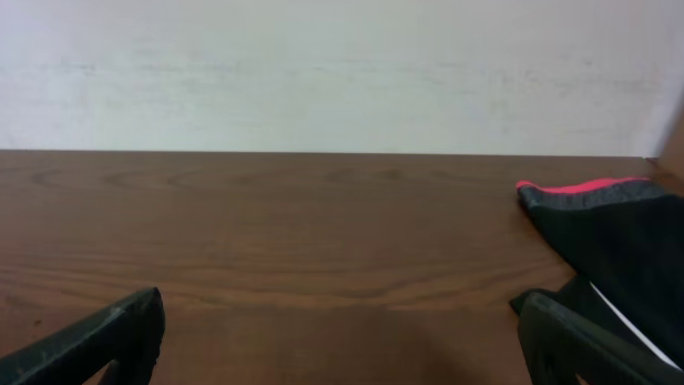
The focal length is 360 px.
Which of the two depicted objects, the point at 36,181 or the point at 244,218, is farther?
the point at 36,181

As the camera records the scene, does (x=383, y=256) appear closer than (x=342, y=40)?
Yes

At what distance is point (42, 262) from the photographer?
0.37m

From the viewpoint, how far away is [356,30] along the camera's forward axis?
514 mm

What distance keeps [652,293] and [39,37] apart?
81.9 cm

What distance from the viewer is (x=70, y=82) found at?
0.55 metres

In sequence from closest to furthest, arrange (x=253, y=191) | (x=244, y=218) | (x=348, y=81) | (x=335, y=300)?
1. (x=335, y=300)
2. (x=244, y=218)
3. (x=253, y=191)
4. (x=348, y=81)

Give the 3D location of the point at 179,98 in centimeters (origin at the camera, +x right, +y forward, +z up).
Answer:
(-25.6, 56.0, 14.8)

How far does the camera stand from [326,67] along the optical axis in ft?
1.77

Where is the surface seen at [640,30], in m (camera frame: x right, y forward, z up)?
(0.437, 0.521, 0.237)

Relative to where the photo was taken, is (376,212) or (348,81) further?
(348,81)

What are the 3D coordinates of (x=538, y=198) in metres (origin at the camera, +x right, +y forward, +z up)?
(0.252, 0.460, -0.007)

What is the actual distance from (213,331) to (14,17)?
0.55m

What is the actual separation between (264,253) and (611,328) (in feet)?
1.07

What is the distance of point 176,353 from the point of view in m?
0.28

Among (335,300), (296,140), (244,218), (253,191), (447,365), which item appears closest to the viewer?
(447,365)

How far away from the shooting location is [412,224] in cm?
44.2

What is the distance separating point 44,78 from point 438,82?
1.988 ft

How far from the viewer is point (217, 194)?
49.4cm

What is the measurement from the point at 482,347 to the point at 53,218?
0.50m

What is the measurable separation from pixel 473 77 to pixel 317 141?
0.27 meters

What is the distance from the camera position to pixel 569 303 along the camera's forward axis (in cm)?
32.5

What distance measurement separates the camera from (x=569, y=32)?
52.1 centimetres
